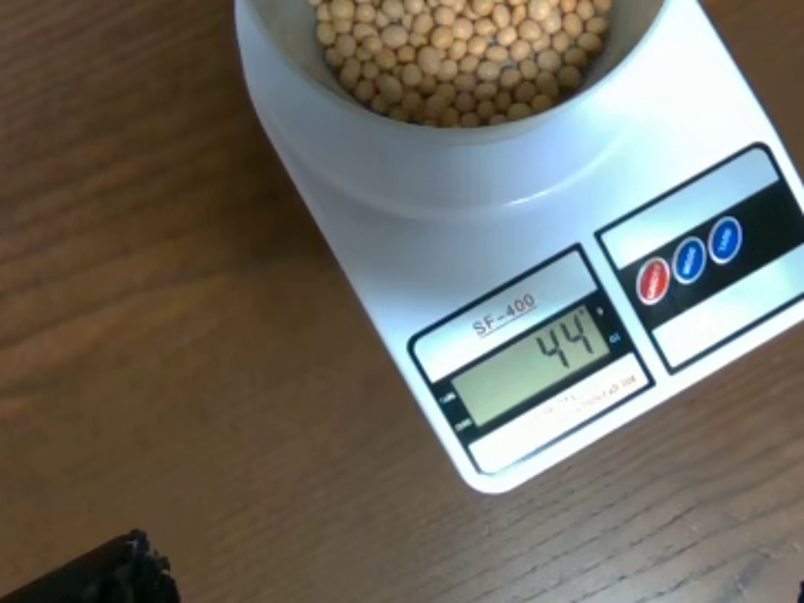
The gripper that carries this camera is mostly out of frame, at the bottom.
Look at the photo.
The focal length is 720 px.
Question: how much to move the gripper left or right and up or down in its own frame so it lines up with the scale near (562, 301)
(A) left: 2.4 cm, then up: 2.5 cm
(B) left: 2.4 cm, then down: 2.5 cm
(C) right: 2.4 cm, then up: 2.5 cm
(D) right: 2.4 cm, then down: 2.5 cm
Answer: D

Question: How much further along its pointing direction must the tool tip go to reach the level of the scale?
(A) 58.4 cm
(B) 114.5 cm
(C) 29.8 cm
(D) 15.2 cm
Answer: D

